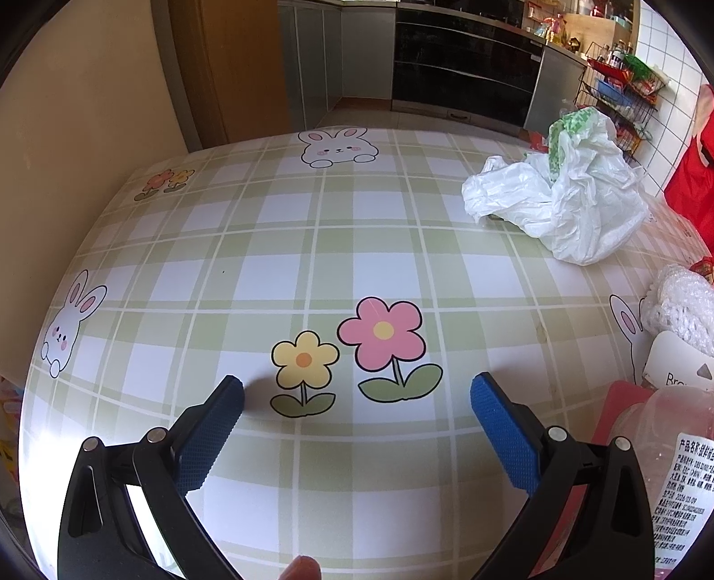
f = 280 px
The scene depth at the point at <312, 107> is 103 cm.
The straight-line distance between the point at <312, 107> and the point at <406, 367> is 127 cm.
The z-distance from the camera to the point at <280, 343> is 12 cm.
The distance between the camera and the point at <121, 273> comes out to 15 cm.
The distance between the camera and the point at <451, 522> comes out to 8 cm.
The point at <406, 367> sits 12 cm from the camera.
